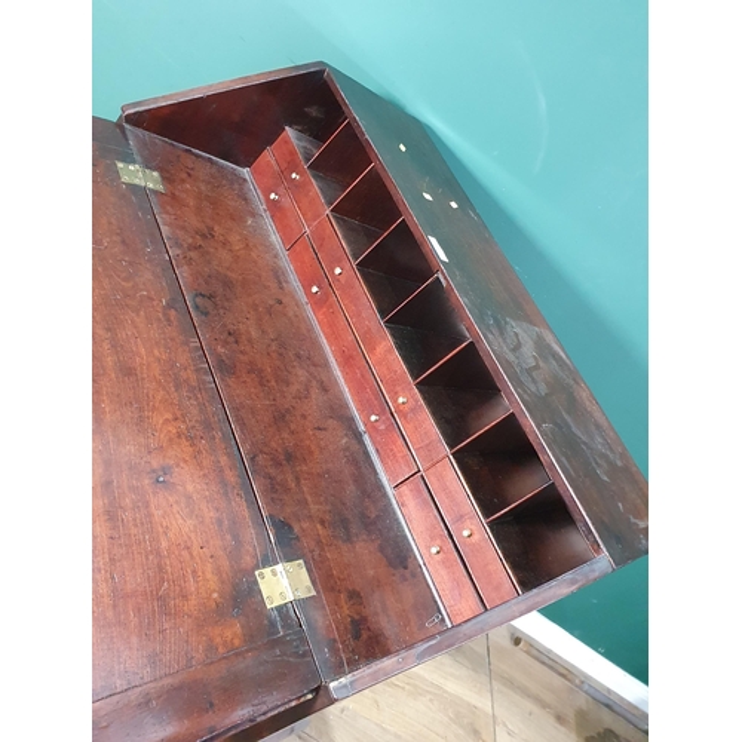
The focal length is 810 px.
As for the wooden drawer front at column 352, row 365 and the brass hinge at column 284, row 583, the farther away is the wooden drawer front.
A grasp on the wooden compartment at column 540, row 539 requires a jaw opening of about 11.1 cm.
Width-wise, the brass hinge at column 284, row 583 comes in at 5.6 cm.
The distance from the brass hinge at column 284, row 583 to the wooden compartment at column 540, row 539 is 34.9 cm.
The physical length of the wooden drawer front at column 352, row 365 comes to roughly 36.9 cm.
